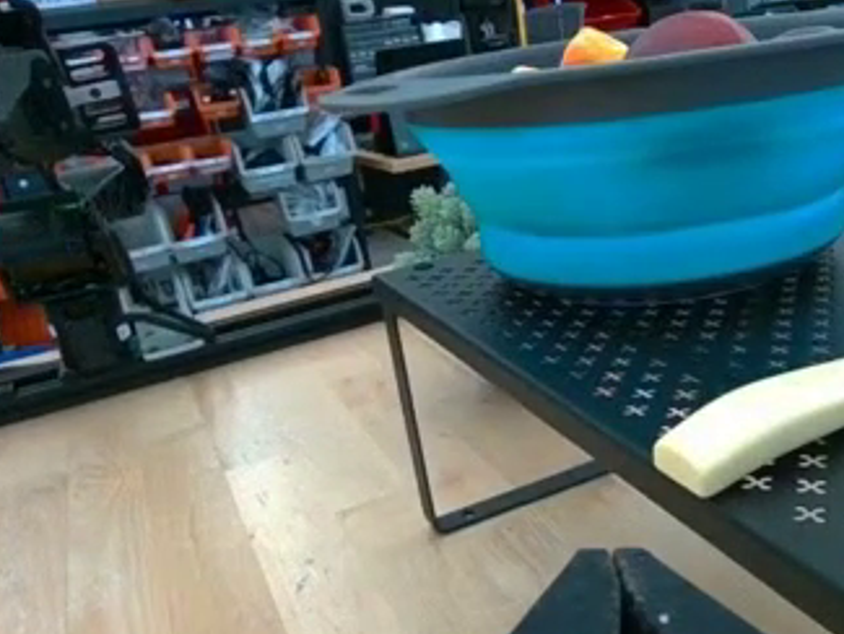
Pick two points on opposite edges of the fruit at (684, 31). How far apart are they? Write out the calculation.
True size ≈ 2.9 cm
Endpoints: (640, 38), (740, 24)
Size in the image = √((740 − 640)² + (38 − 24)²) = 101 px
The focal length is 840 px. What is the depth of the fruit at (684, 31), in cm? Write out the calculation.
Distance from the camera = focal length × true size ÷ size in the image = 840 × 2.9 ÷ 101 = 24.1 cm
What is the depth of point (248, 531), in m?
0.469
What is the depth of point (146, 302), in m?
0.729
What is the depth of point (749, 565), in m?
0.175
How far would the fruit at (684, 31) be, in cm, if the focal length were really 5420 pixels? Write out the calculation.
Distance from the camera = focal length × true size ÷ size in the image = 5420 × 2.9 ÷ 101 = 155.6 cm
